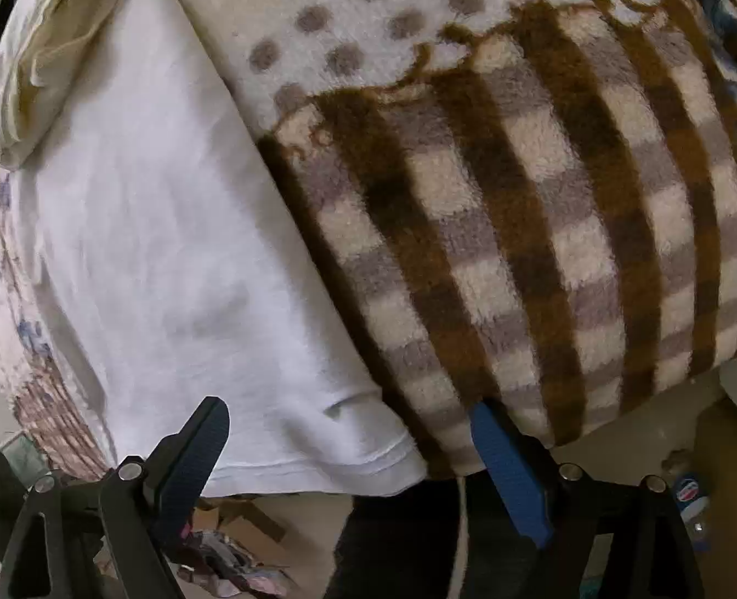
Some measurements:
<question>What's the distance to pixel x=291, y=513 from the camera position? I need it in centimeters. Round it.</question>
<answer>about 102 centimeters</answer>
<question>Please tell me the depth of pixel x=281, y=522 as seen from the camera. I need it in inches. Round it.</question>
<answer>about 42 inches</answer>
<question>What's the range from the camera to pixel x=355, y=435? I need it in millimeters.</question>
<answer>about 123 millimeters</answer>
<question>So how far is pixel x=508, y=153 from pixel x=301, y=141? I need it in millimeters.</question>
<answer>about 61 millimeters</answer>
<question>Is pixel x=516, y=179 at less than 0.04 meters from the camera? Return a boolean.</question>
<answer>false</answer>
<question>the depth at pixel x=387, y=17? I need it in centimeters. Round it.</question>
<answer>about 7 centimeters</answer>
